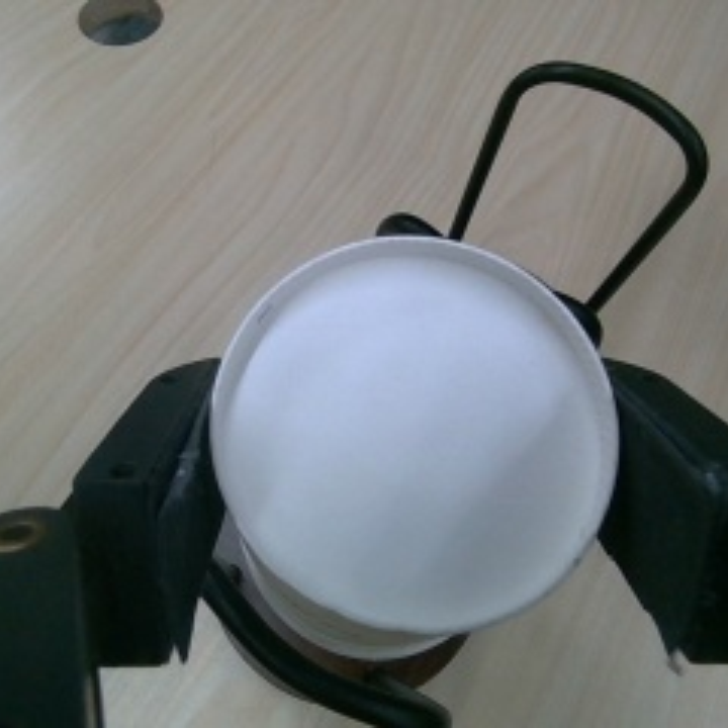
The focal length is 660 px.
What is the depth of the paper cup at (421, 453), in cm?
8.2
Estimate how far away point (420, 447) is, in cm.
8.2
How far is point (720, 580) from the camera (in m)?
0.071
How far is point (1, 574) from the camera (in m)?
0.061
